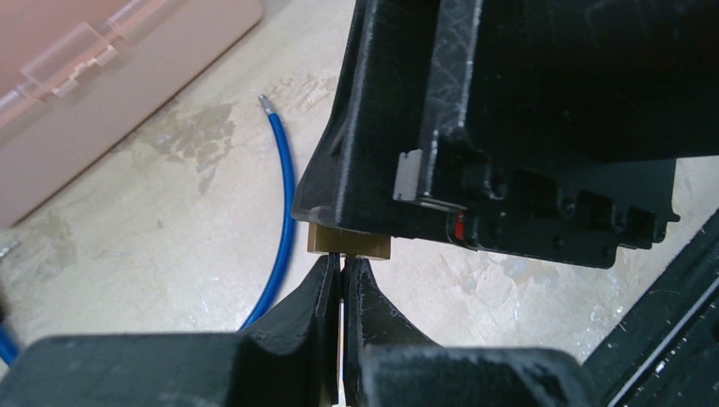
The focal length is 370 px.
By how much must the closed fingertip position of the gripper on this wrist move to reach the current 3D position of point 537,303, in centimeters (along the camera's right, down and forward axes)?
(15.4, 5.9, 16.0)

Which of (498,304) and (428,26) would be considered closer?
(428,26)

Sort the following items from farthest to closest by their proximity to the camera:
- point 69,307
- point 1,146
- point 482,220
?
point 69,307 > point 1,146 > point 482,220

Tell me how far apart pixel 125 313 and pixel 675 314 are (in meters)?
0.493

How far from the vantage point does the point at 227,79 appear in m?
0.445

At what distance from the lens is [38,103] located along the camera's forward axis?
33.0 centimetres

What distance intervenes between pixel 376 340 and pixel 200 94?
1.483ft

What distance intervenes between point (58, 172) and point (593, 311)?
55.1 cm

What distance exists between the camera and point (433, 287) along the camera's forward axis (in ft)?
1.066

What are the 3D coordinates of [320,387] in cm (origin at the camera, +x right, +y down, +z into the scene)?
(-0.9, 3.6, 7.3)

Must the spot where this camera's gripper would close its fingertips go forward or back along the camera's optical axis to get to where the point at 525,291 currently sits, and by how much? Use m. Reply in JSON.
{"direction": "forward", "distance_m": 0.165}

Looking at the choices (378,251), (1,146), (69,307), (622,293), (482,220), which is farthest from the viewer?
(69,307)

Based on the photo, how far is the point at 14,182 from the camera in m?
0.371

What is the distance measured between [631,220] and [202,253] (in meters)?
0.366

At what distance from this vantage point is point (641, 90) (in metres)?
0.054

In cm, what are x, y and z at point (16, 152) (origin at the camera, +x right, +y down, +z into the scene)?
(-33.8, -5.3, 35.0)

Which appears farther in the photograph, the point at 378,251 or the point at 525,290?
the point at 525,290

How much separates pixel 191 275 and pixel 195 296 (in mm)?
22

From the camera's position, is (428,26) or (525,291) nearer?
(428,26)

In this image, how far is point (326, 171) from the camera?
11.7 centimetres

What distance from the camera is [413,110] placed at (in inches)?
3.00

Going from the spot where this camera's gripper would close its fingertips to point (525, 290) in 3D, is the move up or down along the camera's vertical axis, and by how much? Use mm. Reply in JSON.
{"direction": "down", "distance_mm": 48}

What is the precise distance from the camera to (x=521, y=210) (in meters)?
0.068

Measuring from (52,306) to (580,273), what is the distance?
20.17 inches

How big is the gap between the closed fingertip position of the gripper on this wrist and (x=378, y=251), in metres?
0.015

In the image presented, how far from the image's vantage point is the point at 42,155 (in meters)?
0.371

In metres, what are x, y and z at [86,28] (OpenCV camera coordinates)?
(-0.250, -0.160, 0.324)
